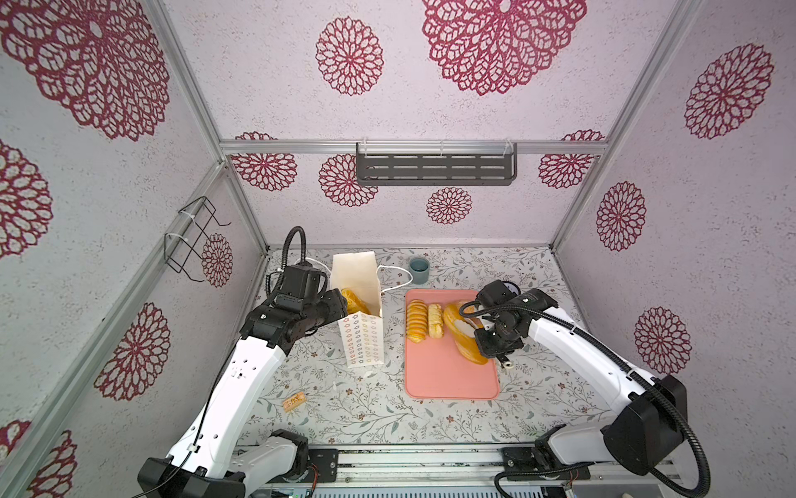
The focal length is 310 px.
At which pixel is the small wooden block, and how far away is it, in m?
(299, 399), 0.846 m
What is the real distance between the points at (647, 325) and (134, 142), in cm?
132.5
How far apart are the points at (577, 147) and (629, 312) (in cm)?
52.4
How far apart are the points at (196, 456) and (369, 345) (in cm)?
49.6
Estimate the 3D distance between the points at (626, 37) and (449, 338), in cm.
89.8
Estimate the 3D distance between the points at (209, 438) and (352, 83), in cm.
85.4
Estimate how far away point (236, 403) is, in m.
0.421
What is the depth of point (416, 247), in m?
1.254
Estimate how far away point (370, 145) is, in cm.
93.4
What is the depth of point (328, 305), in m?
0.663
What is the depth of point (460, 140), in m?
0.947
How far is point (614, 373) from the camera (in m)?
0.450
